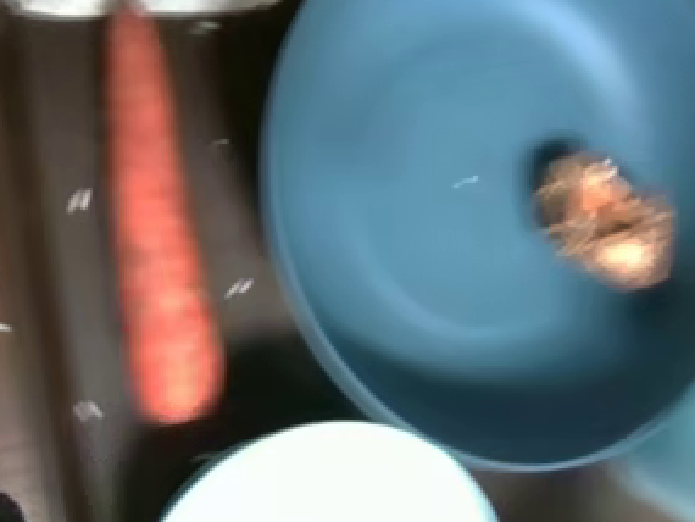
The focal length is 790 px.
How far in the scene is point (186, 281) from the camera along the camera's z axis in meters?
0.248

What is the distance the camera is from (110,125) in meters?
0.253

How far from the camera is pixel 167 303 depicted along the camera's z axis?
9.65 inches

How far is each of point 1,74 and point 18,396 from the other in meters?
0.100

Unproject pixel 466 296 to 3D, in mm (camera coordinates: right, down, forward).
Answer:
(47, 14, 309)

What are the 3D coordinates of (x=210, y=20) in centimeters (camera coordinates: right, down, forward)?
(-4.6, -8.3, 27.5)

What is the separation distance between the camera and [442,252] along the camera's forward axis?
0.306m

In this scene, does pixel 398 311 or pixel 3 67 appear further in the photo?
pixel 398 311

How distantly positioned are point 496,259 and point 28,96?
0.584 feet

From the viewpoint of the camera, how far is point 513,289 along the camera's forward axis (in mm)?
317

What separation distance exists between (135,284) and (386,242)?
9.6cm

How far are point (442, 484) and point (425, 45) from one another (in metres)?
0.162

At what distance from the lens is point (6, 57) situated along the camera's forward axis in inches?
9.95

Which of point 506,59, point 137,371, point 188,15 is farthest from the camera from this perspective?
point 506,59

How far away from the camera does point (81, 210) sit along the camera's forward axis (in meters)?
0.261

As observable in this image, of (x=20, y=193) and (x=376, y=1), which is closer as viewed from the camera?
(x=20, y=193)

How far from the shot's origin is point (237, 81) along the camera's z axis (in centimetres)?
27.8

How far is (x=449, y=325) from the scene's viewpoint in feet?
1.007

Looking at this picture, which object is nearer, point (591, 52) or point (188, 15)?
point (188, 15)

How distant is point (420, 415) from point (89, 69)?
158 millimetres

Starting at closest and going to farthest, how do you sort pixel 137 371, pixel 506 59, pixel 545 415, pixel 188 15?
pixel 137 371 → pixel 188 15 → pixel 545 415 → pixel 506 59

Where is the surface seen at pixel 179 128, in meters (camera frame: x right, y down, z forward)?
(-0.056, -0.045, 0.272)

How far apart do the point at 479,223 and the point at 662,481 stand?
0.412 feet
